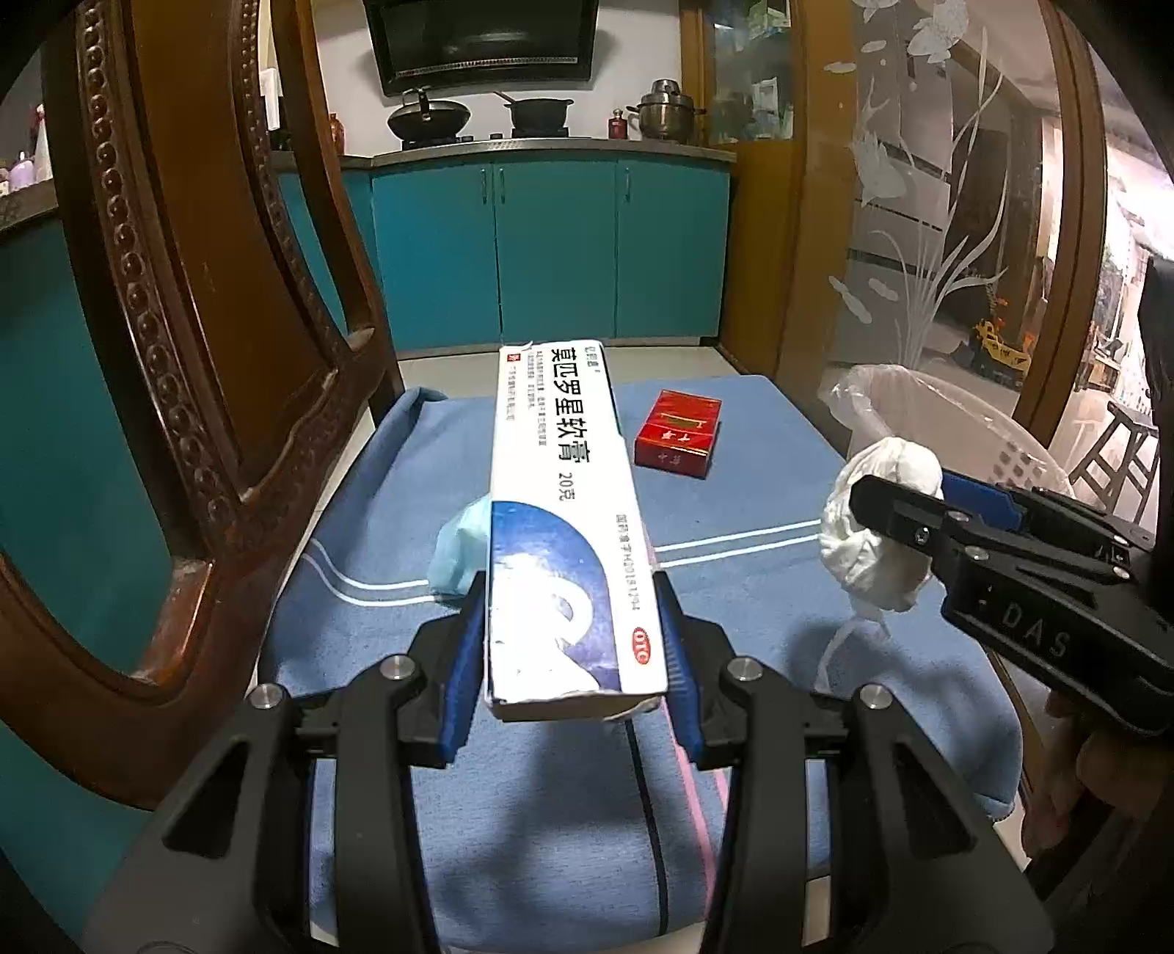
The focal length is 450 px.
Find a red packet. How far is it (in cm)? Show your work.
Position in the image: (679, 435)
Edge pixels: (643, 425), (714, 439)
Size in the image = sqrt((714 - 643)**2 + (439 - 425)**2) = 72 px
Actual size ~ 5.7 cm
Depth = focal length * actual size / size in the image = 450 * 5.7 / 72 = 35.6 cm
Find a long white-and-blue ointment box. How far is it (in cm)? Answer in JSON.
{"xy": [572, 641], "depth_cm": 9.6}
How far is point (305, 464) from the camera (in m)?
0.223
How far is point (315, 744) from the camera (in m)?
0.061
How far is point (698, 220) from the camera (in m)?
1.391
